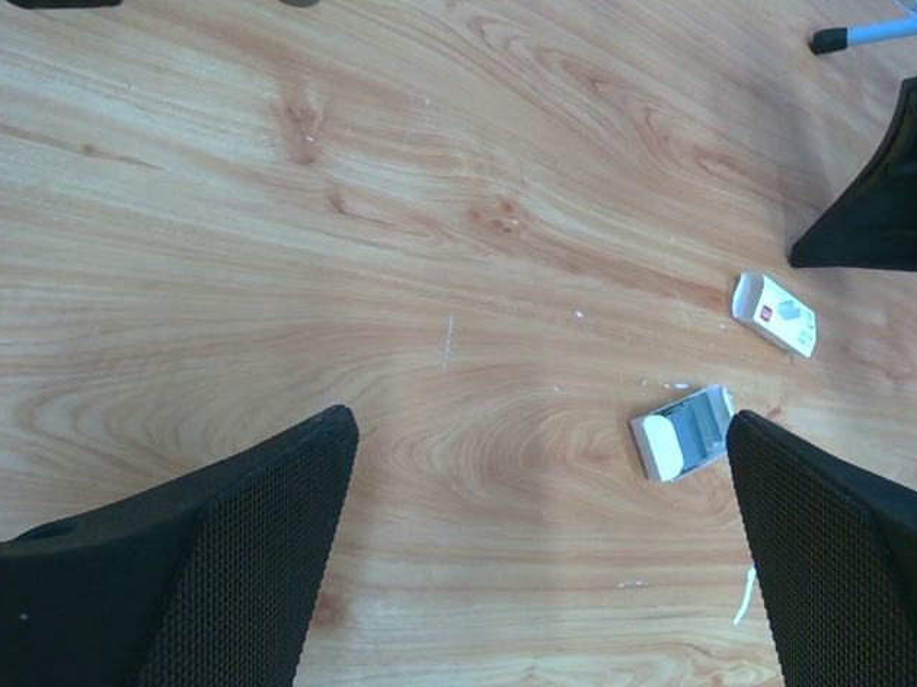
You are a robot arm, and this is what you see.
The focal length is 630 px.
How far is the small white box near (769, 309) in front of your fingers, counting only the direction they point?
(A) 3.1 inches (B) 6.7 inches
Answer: (B) 6.7 inches
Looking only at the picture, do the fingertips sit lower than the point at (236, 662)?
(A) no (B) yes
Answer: (A) no
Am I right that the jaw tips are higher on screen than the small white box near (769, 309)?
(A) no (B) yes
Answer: (A) no
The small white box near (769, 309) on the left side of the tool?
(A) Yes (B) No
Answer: (B) No
